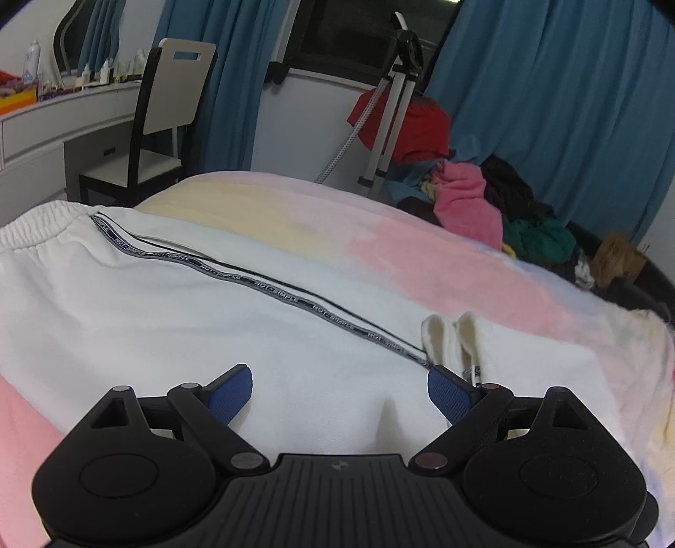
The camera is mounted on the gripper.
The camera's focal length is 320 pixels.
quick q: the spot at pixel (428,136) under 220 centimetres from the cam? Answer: yes
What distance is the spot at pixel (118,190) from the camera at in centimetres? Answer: 98.6
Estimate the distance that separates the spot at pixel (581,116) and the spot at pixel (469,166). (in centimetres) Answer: 76.4
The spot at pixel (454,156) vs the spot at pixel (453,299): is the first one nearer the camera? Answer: no
